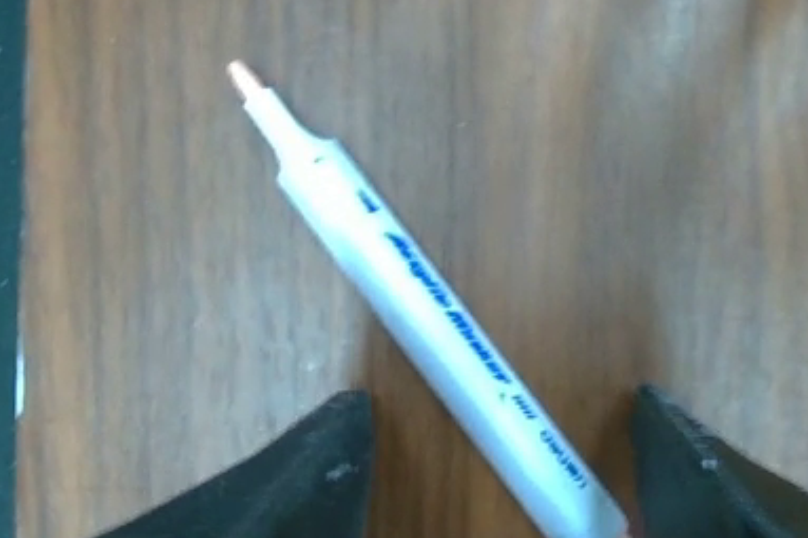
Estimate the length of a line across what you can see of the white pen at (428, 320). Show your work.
True size ≈ 1.3 cm
Opposite edges: (399, 343), (458, 298)
Apparent size = √((458 - 399)² + (343 - 298)²) = 74 px
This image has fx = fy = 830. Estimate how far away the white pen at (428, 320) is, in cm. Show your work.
Depth = focal length · true size / apparent size = 830 · 1.3 / 74 = 14.6 cm
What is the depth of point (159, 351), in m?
0.152
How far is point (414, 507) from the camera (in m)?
0.154
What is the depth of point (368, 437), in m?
0.148
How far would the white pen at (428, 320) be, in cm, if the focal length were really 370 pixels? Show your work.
Depth = focal length · true size / apparent size = 370 · 1.3 / 74 = 6.5 cm
